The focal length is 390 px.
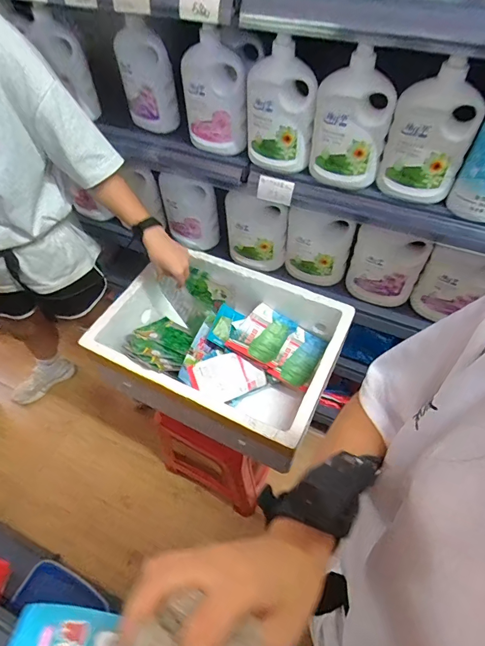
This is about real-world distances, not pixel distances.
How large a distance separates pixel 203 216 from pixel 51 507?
3.798 ft

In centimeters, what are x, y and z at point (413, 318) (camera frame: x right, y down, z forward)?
(41.5, -1.0, 93.7)

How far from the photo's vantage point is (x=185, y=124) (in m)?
0.827

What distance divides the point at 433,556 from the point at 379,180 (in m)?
0.626

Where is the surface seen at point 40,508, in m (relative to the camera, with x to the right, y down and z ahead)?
(-0.723, 0.665, 1.386)

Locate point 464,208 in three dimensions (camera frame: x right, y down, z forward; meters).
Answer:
(0.374, -0.193, 0.653)

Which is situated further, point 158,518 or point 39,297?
point 158,518

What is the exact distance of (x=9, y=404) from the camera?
67.79 inches

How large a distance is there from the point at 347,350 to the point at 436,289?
368mm

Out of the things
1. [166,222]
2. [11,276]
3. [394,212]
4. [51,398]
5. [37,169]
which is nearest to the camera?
[394,212]

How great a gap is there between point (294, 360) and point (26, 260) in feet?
2.253

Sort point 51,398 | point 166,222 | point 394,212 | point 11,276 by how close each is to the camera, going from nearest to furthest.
point 394,212 → point 11,276 → point 166,222 → point 51,398

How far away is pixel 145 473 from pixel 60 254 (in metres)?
0.867

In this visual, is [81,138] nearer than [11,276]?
Yes

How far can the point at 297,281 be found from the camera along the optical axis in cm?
102.1

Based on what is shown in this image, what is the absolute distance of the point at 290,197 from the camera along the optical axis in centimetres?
75.6

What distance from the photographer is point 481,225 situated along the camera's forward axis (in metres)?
0.663

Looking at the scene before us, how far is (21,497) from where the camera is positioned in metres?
1.430

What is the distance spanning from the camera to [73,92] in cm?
87.5

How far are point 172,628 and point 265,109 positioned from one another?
0.729 meters

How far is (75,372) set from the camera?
168.8 cm

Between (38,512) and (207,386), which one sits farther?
(38,512)

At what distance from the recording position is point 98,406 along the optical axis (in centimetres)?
173.7
